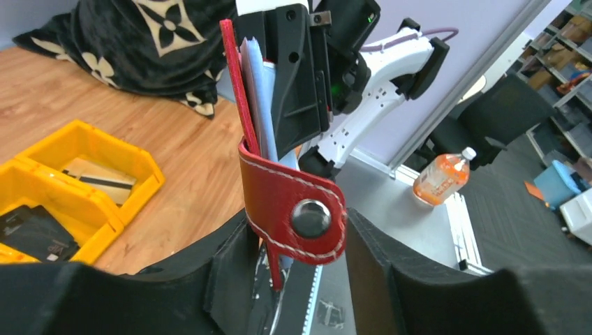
does the point at x=72, y=206 exceed 0.3 m in distance from the camera
A) No B) Yes
Answer: B
Which sits further from the lens, the dark credit card at x=42, y=234 or the point at x=576, y=244?
A) the dark credit card at x=42, y=234 B) the point at x=576, y=244
Answer: B
What's the camera's distance to the point at x=536, y=261?
A) 1.2 m B) 2.5 m
Answer: B
Who is nearer to the camera, the point at x=578, y=162 or the point at x=533, y=56?
A) the point at x=578, y=162 B) the point at x=533, y=56
Answer: A
What depth does the camera see the point at x=292, y=199 at?
A) 0.1 m B) 0.8 m C) 0.4 m D) 0.2 m
Answer: A
Are the camera and the point at x=538, y=183 separated by more than 8 m?
A) No B) Yes
Answer: A
Please estimate how far the dark credit card at x=42, y=234 lies from the point at x=292, y=199.
A) 0.5 m B) 0.8 m
Answer: A
